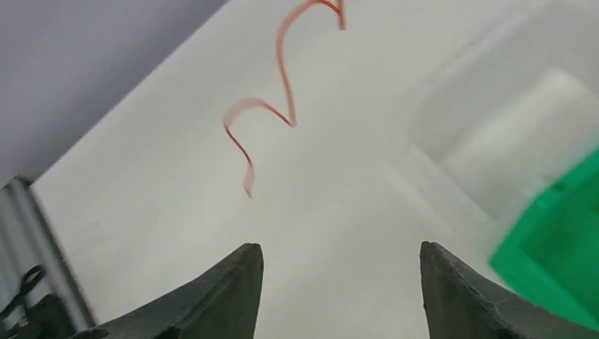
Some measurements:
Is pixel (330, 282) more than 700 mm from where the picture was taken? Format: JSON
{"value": false}
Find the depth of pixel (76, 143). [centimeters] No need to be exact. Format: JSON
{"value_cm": 65}
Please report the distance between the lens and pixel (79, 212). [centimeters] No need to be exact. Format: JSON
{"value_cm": 54}
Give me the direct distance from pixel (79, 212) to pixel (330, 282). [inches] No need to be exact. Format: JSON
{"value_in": 13}
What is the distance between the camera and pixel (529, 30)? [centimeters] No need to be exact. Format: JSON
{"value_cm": 34}
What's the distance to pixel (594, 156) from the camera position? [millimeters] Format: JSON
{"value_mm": 254}
